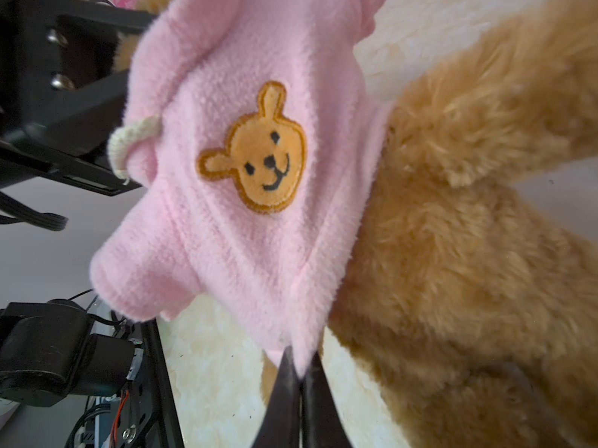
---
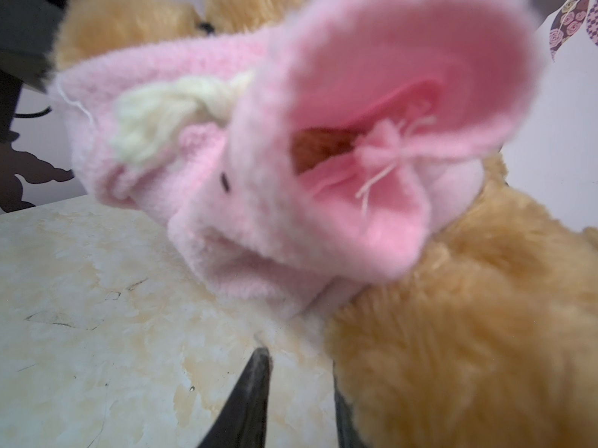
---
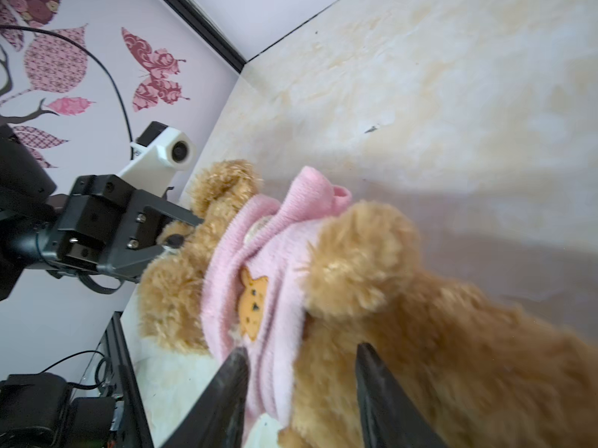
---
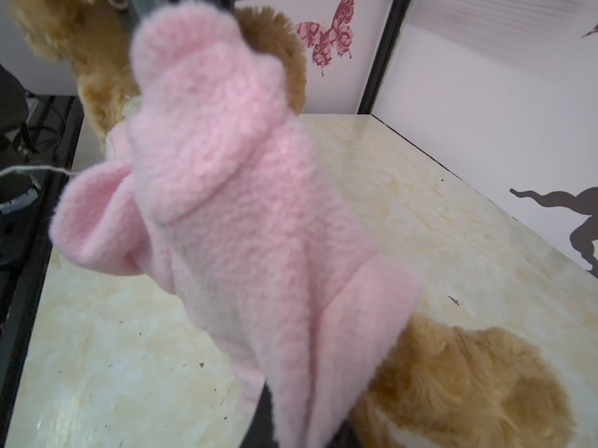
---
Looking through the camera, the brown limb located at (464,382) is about 11 cm away.
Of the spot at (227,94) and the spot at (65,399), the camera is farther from the spot at (65,399).
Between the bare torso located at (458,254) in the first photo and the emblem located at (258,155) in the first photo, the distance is 7 cm.
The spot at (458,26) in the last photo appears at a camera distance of 56 cm.
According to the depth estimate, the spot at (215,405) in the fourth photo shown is 20 cm from the camera.
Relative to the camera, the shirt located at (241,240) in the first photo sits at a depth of 8 cm.
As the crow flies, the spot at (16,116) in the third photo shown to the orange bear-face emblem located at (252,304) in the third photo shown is 70 cm.
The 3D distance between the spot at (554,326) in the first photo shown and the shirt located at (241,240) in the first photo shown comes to 10 cm.
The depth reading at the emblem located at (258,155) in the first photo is 8 cm.
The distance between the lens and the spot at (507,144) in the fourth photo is 52 cm.
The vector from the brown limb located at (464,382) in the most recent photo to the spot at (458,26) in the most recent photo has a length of 72 cm.
